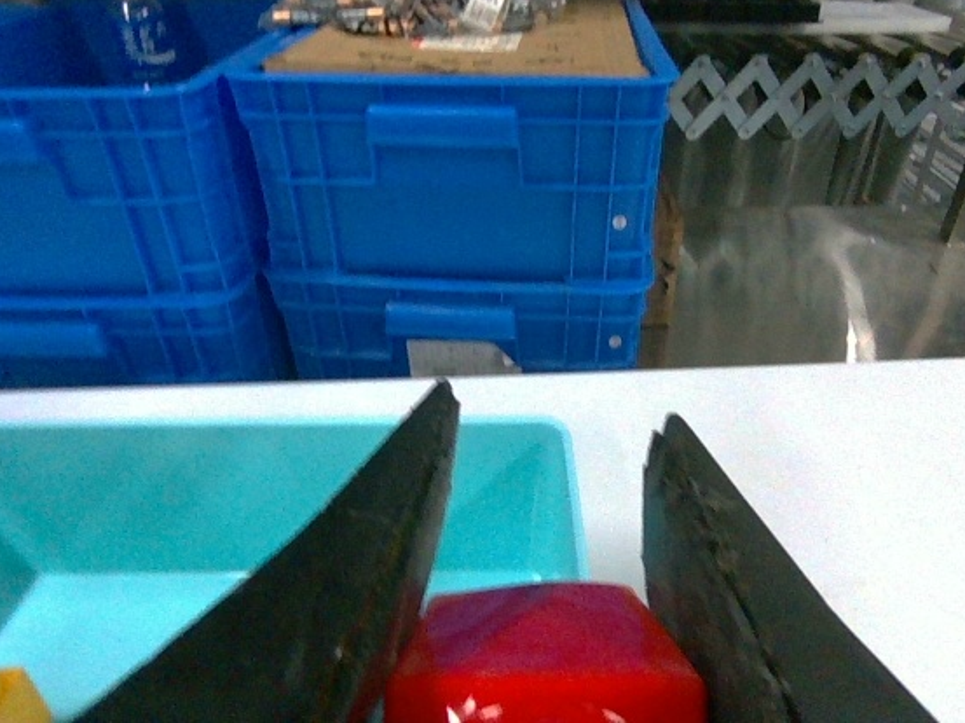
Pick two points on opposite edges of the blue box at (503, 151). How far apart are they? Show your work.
Actual size ≈ 29.2 cm
Opposite edges: (261, 175), (660, 137)
Size in pixels = sqrt((660 - 261)^2 + (175 - 137)^2) = 401 px
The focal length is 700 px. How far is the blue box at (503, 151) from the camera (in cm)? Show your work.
Depth = focal length * actual size / size in pixels = 700 * 29.2 / 401 = 51.0 cm
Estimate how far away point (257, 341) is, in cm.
57.7
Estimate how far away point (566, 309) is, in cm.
55.5
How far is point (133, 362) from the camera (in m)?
0.556
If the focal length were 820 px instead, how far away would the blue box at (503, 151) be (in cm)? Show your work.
Depth = focal length * actual size / size in pixels = 820 * 29.2 / 401 = 59.7 cm
